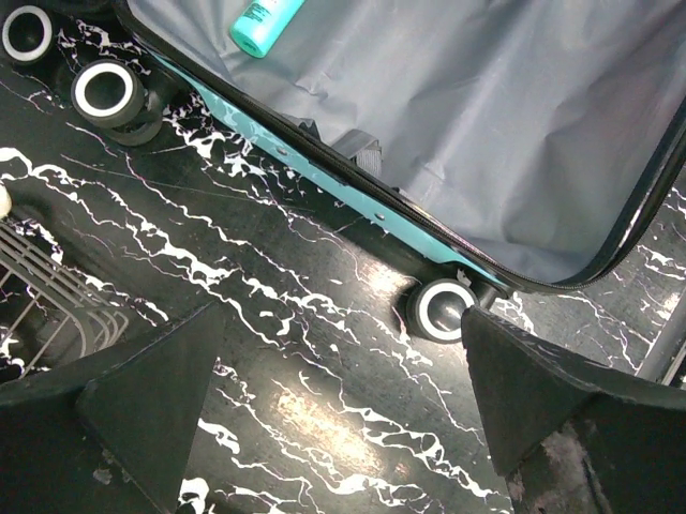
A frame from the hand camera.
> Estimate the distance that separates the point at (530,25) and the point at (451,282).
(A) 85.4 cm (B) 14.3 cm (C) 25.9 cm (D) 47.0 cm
(C)
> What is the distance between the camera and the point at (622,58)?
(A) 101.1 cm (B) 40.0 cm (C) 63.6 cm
(B)
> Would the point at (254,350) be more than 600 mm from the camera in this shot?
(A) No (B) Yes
(A)
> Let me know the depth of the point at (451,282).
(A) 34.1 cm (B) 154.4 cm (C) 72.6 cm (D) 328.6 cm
(A)
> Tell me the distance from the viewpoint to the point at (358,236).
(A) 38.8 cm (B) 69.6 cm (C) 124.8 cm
(A)
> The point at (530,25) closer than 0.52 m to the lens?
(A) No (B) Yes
(B)
